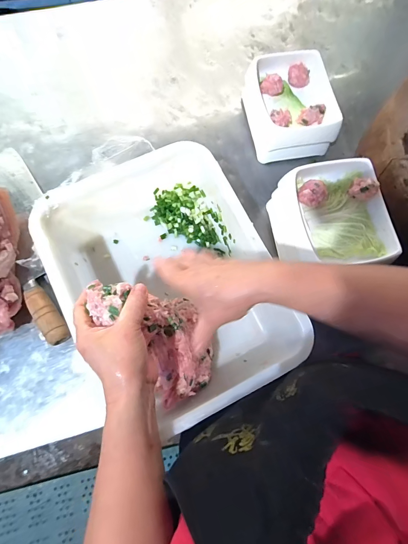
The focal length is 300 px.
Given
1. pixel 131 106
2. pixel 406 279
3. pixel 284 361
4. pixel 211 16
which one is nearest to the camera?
pixel 406 279

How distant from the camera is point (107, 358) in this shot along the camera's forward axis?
289mm

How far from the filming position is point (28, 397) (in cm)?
42.6

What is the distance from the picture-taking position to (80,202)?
412 millimetres

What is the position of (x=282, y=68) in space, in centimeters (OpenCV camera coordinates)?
(13.2, -34.3, 50.6)

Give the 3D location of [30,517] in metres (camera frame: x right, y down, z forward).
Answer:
(-0.583, 0.822, 1.003)

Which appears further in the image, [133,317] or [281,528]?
[133,317]

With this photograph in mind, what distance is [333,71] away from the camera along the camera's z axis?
0.575 metres

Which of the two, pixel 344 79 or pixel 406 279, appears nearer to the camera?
pixel 406 279

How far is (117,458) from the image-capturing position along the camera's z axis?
26.7cm

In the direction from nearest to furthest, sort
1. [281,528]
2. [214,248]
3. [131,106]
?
[281,528], [214,248], [131,106]

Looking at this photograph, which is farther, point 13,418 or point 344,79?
point 344,79

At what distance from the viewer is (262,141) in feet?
1.676

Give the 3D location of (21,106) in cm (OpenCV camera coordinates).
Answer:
(-33.3, -30.2, 54.4)

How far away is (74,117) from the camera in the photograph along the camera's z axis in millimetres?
540

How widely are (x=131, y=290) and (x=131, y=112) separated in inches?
15.24

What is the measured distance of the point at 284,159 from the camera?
52.4cm

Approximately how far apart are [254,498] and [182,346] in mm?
206

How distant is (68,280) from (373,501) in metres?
0.354

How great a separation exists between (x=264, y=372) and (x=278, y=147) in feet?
1.211

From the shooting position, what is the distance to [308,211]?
0.414 meters

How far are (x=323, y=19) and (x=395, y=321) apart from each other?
0.670 meters

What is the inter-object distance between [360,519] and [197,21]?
789 millimetres
